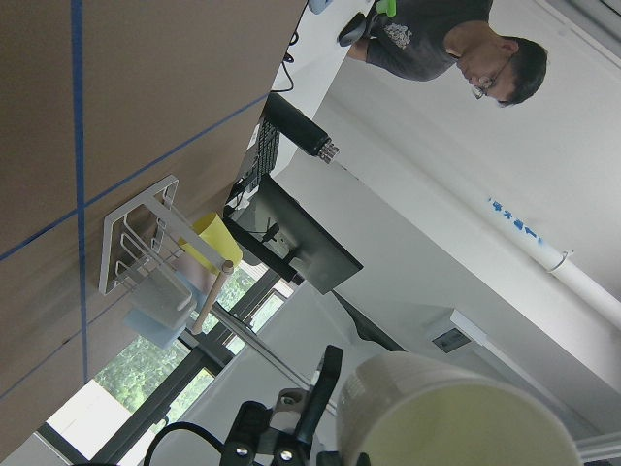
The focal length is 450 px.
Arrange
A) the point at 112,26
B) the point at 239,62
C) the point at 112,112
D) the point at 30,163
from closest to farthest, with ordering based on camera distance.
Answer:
the point at 112,26 → the point at 30,163 → the point at 112,112 → the point at 239,62

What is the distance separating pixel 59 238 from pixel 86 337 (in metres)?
0.426

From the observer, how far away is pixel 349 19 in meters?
1.234

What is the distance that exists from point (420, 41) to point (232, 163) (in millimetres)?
972

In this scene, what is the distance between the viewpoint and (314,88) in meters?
1.407

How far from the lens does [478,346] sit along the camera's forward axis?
260.6cm

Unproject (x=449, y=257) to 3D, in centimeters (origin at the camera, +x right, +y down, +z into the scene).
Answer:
(75.2, 12.4, 243.2)

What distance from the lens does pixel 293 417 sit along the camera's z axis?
0.192 m

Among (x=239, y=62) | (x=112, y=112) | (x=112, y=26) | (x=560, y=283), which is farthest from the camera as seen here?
(x=560, y=283)

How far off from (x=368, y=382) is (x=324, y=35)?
109.3 centimetres

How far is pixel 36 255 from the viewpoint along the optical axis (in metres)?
0.539

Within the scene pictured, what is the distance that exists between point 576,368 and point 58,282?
2594 millimetres

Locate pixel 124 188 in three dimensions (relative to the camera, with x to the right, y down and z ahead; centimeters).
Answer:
(-25.0, -6.2, 60.7)

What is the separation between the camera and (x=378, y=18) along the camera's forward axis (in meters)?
1.556

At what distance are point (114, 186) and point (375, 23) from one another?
1.292 meters

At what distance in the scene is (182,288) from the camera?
0.666m

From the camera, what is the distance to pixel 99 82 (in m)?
0.423

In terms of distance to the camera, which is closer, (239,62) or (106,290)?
(239,62)

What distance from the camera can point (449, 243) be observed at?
2460 mm

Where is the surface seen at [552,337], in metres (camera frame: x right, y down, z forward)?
(1.282, 0.543, 2.380)

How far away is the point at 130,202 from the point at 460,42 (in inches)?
49.79

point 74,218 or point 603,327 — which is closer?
point 74,218

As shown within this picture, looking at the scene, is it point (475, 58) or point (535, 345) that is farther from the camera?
point (535, 345)
